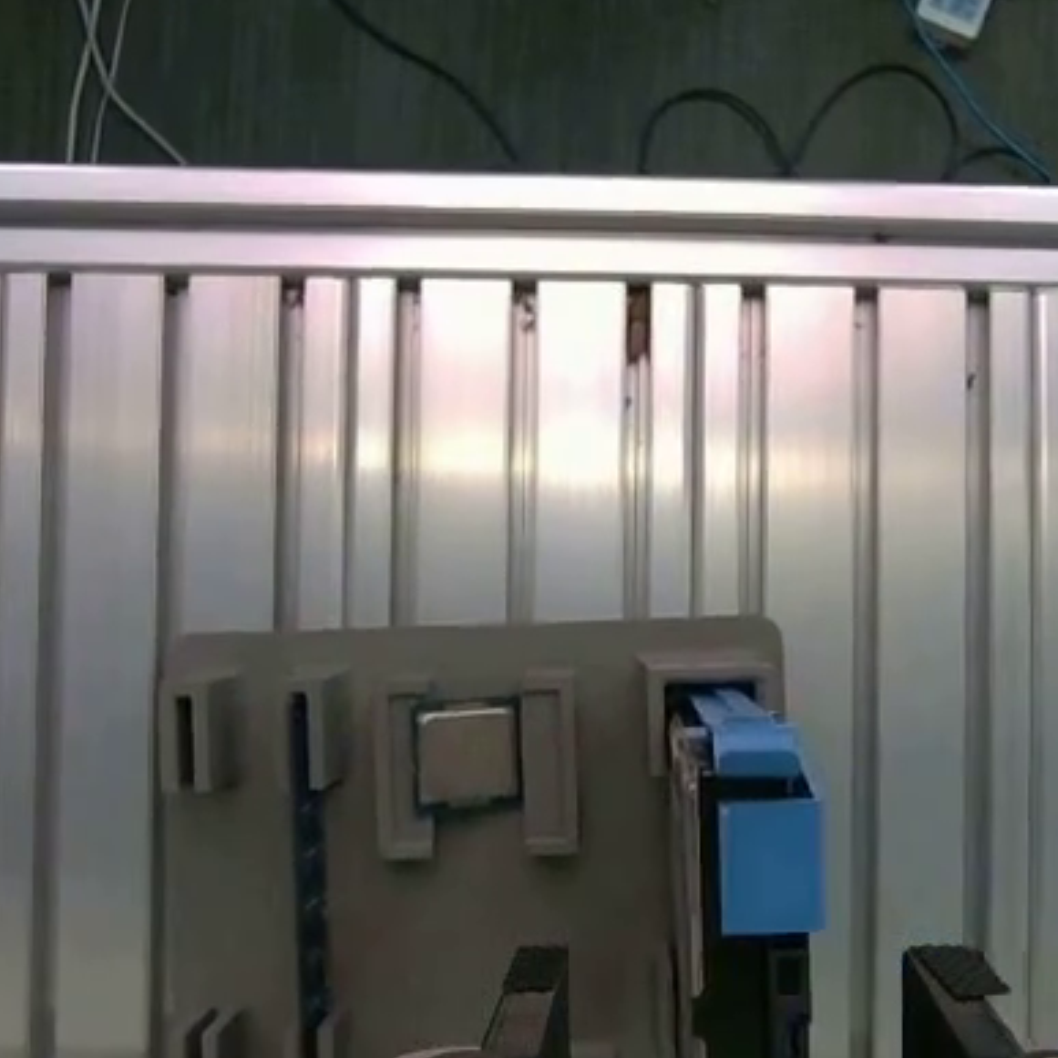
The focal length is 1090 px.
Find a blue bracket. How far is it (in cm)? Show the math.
Position in the image: (766, 829)
Endpoints: (716, 817), (819, 804)
Apparent size = sqrt((819 - 716)**2 + (817 - 804)**2) = 104 px
True size ~ 2.1 cm
Depth = focal length * true size / apparent size = 1090 * 2.1 / 104 = 22.0 cm
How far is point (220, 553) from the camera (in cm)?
37.0
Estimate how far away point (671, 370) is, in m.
0.378
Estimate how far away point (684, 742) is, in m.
0.255
